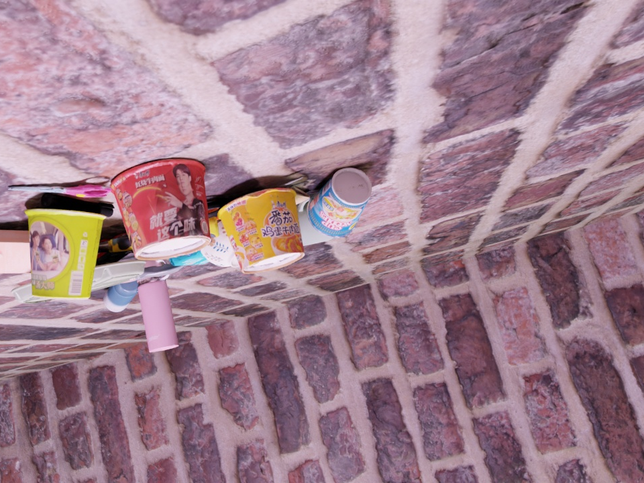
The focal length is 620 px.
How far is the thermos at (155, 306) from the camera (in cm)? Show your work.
Opposite edges: (148, 261), (163, 350)
True size across the line of sight ~ 19.9 cm
Apparent size = sqrt((163 - 148)**2 + (350 - 261)**2) = 90 px
Depth = focal length * true size / apparent size = 620 * 19.9 / 90 = 137.1 cm
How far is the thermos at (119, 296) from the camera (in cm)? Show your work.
Opposite edges: (105, 294), (137, 293)
True size across the line of sight ~ 7.5 cm
Apparent size = sqrt((137 - 105)**2 + (294 - 293)**2) = 32 px
Depth = focal length * true size / apparent size = 620 * 7.5 / 32 = 145.3 cm
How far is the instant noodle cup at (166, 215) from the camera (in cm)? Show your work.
Opposite edges: (158, 159), (158, 260)
True size across the line of sight ~ 14.0 cm
Apparent size = 260 - 159 = 101 px
Depth = focal length * true size / apparent size = 620 * 14.0 / 101 = 85.9 cm
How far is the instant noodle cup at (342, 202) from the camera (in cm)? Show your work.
Opposite edges: (366, 174), (317, 230)
True size across the line of sight ~ 12.9 cm
Apparent size = sqrt((366 - 317)**2 + (230 - 174)**2) = 74 px
Depth = focal length * true size / apparent size = 620 * 12.9 / 74 = 108.1 cm
